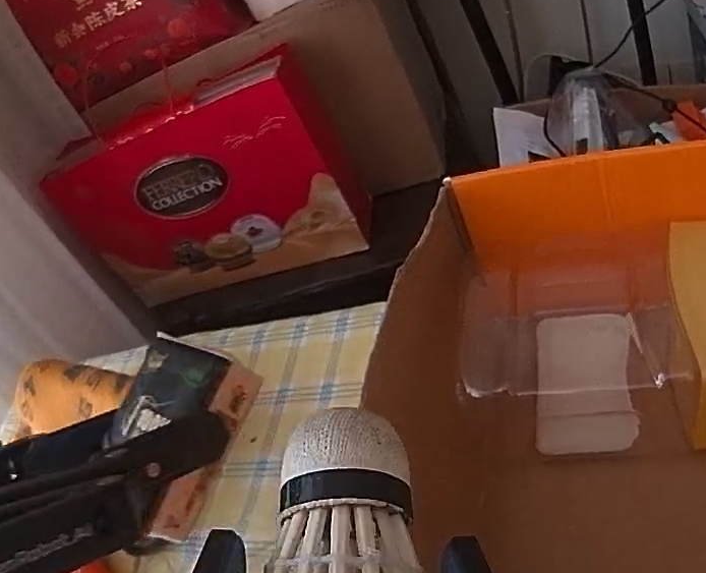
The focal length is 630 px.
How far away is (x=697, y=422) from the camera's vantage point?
216 millimetres

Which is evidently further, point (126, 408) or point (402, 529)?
point (126, 408)

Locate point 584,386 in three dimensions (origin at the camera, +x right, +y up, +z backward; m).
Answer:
(0.085, -0.035, -0.217)

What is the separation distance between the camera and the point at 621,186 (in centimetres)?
25.4

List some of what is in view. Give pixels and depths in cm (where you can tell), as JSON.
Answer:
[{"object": "tissue pack", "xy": [175, 382], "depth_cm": 23.5}, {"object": "clear plastic case", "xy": [561, 340]}, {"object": "box", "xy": [408, 321], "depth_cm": 24.9}]

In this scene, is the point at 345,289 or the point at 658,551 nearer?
the point at 658,551

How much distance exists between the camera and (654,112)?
61.1 cm

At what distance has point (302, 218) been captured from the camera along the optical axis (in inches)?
27.35

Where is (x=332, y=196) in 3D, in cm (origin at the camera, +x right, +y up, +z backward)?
(-2.2, 9.7, -67.1)

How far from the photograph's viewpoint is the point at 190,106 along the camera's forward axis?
0.610 m

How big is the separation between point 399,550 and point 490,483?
175 mm

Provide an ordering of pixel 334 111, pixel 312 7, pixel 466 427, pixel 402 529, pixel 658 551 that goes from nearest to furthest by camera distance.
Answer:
pixel 402 529 → pixel 658 551 → pixel 466 427 → pixel 312 7 → pixel 334 111

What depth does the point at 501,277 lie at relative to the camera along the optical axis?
0.268m

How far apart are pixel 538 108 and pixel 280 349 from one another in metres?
0.466

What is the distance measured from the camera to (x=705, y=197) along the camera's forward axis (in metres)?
0.244

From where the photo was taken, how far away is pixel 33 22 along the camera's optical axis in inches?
24.02

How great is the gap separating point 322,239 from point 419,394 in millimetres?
486

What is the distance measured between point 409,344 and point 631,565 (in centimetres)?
12.7
